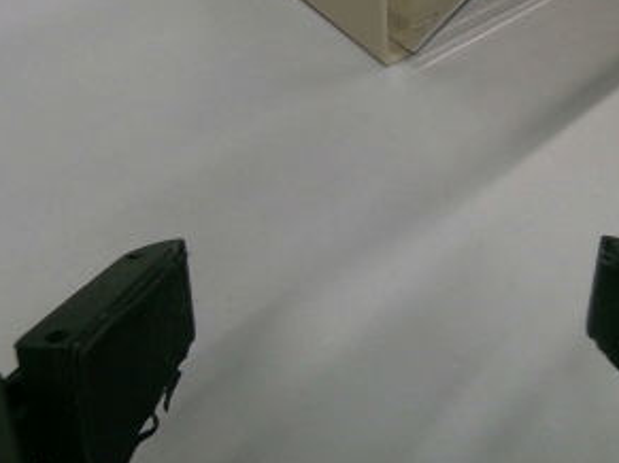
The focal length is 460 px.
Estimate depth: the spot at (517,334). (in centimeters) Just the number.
12.5

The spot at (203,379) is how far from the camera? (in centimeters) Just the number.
12.0

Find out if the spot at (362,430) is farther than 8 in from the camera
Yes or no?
no

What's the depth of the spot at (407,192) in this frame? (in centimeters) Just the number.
15.2

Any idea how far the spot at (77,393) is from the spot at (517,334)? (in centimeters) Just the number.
11.0

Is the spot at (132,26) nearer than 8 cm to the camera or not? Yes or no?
no

